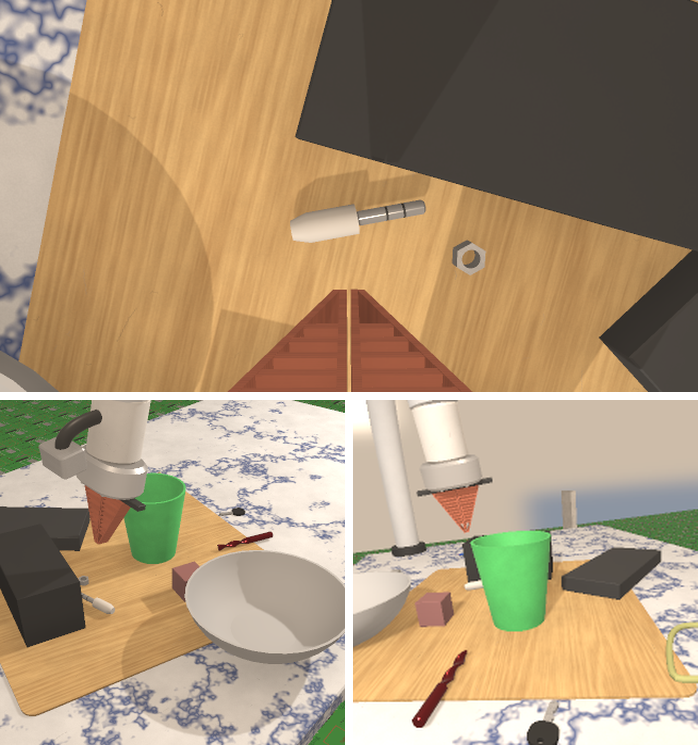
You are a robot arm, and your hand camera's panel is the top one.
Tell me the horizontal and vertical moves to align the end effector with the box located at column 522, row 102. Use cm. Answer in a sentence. Shift it 5.1 cm right and 4.6 cm up.
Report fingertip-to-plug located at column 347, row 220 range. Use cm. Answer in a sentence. That's about 8.4 cm.
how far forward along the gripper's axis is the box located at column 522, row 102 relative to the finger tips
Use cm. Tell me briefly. 4.1 cm ahead.
